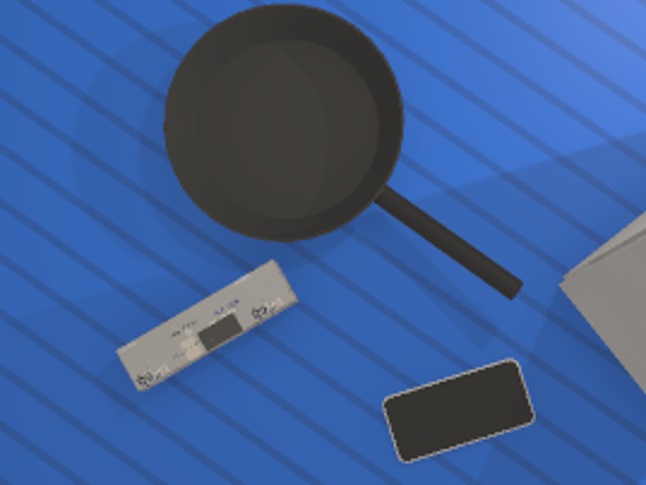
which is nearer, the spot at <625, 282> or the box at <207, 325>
The spot at <625, 282>.
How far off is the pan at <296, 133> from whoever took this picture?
Around 1.39 m.
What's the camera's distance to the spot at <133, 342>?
Around 1.35 m.
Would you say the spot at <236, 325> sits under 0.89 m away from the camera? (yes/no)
No.
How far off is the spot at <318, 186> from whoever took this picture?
Around 1.38 m.
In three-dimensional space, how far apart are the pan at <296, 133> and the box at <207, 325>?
Around 0.22 m.
